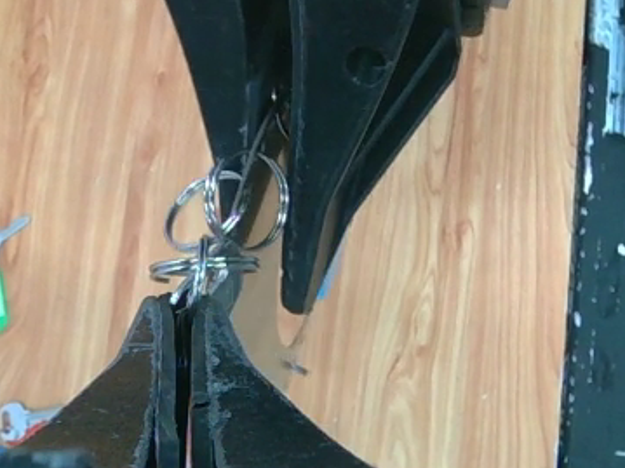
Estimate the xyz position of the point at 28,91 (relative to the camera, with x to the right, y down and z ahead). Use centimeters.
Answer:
(-20.7, -10.5, 52.5)

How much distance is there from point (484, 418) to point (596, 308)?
3.28 inches

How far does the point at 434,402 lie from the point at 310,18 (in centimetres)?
33.7

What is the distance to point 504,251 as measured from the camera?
17.53 inches

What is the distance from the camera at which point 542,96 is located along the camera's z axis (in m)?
0.46

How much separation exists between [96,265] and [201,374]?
410 mm

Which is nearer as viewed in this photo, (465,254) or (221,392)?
(221,392)

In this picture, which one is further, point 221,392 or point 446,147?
point 446,147

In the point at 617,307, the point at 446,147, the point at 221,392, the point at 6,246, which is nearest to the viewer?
the point at 221,392

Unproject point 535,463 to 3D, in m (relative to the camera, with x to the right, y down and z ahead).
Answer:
(0.116, 0.122, 0.424)

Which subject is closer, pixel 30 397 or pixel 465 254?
pixel 465 254

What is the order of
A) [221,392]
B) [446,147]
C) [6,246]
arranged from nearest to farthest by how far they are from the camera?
[221,392] → [446,147] → [6,246]

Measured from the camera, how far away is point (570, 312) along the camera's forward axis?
436 millimetres

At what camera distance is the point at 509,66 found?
1.518 ft

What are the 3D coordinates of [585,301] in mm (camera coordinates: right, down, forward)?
(144, 36, 432)

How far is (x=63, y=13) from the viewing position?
0.53 meters

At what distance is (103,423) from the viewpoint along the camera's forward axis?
8.3cm

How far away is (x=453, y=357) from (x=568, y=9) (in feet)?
0.70

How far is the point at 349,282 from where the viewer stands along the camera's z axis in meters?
0.46

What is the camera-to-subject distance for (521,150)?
45.3 cm

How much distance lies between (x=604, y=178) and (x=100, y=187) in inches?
12.16

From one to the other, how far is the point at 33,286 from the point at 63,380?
0.07m

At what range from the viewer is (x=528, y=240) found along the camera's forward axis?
444mm
